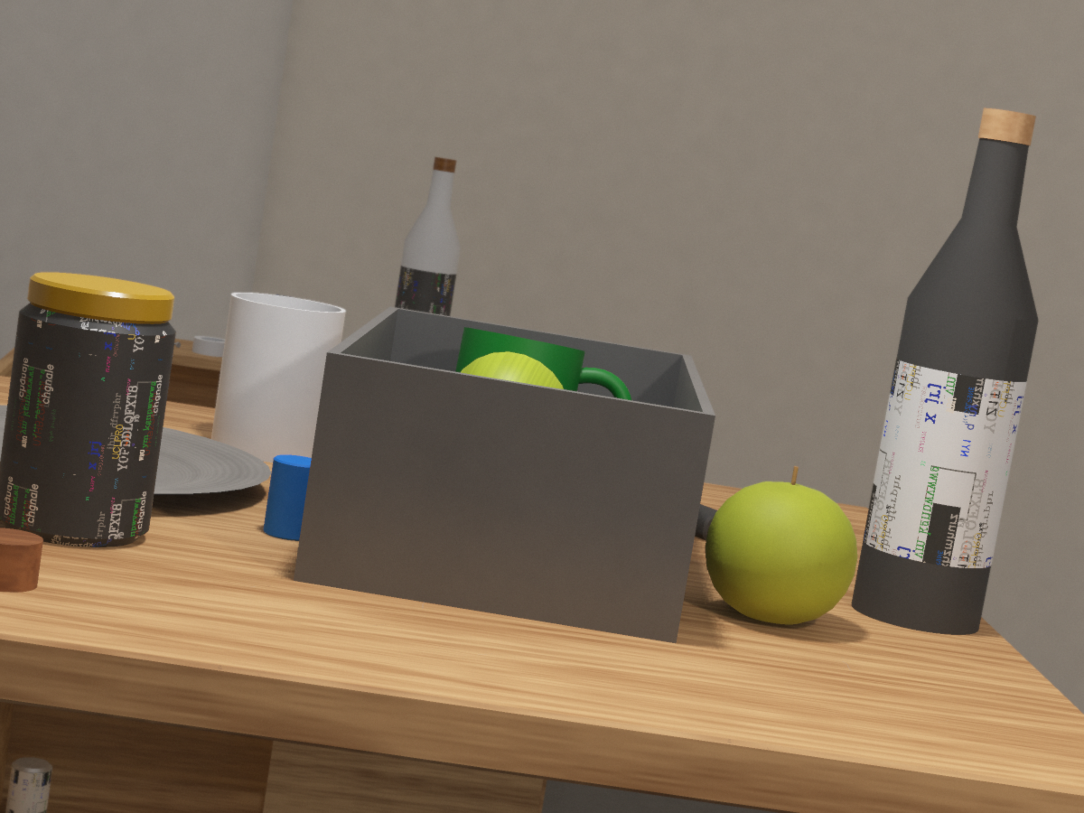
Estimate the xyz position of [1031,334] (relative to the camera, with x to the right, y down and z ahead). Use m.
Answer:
(0.281, -0.041, 1.155)

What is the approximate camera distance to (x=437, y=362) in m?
1.319

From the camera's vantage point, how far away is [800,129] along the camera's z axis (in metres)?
4.068

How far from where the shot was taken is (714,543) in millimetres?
1106

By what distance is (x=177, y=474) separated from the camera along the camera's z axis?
1248 mm

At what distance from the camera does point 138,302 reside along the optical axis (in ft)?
3.367

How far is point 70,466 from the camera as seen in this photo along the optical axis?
102.5cm

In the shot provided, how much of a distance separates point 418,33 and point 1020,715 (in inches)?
153.20

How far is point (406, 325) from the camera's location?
1.316 metres

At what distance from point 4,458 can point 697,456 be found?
14.13 inches

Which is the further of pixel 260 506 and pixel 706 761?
pixel 260 506

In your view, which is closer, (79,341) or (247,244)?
(79,341)

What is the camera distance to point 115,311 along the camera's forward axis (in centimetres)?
102.0

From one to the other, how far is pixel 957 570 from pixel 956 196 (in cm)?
279.5

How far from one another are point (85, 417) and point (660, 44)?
3388mm

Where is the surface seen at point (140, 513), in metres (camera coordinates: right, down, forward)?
(-0.210, 0.056, 1.054)

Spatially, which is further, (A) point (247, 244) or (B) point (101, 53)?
(A) point (247, 244)
